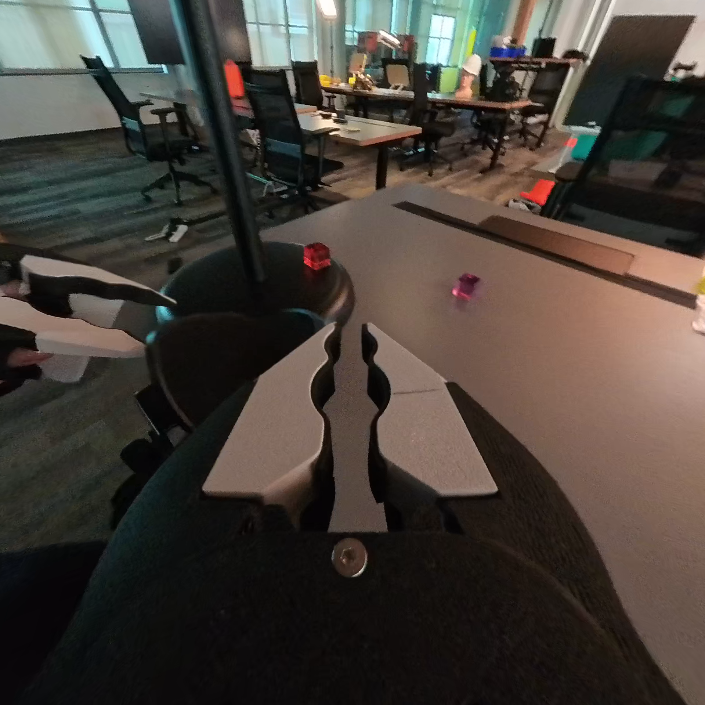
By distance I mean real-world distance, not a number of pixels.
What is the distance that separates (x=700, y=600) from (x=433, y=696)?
0.891 ft

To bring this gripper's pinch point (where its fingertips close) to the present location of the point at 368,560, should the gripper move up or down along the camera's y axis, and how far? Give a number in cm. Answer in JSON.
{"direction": "down", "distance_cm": 4.9}

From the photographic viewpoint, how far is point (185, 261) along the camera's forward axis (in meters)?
2.129

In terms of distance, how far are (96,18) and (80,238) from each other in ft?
16.774

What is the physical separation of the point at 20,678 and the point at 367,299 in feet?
1.377

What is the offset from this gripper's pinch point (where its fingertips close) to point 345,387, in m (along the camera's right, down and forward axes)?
(-0.006, 0.048, 0.142)

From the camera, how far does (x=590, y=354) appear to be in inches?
13.10

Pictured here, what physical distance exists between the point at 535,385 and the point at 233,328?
0.288m

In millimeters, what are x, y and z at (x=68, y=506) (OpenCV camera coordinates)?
(-941, 509, 979)

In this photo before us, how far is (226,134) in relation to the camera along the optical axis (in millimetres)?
264

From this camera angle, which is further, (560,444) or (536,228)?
(536,228)

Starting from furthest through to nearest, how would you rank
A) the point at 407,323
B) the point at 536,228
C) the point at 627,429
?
the point at 536,228 → the point at 407,323 → the point at 627,429

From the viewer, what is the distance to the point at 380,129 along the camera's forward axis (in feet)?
7.600

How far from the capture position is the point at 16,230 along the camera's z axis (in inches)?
96.31

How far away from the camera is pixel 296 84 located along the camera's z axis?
4422 millimetres

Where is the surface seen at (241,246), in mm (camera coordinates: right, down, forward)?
(-126, -120, 336)

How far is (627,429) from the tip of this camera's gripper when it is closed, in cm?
28.4

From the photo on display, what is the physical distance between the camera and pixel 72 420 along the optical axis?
1.203 m

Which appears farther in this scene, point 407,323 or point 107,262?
point 107,262

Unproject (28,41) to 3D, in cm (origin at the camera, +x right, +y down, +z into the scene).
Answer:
(-463.1, -443.7, 422.2)

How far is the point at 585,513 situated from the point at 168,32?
6.605 metres

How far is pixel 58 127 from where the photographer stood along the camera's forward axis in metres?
4.784

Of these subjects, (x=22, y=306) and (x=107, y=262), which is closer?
(x=22, y=306)

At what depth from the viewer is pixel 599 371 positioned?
1.035 ft

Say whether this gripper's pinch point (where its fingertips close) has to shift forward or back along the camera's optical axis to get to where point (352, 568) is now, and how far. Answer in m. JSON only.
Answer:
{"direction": "back", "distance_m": 0.100}

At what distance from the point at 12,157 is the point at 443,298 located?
644.4 cm

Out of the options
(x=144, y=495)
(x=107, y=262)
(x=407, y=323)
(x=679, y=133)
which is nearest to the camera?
(x=144, y=495)
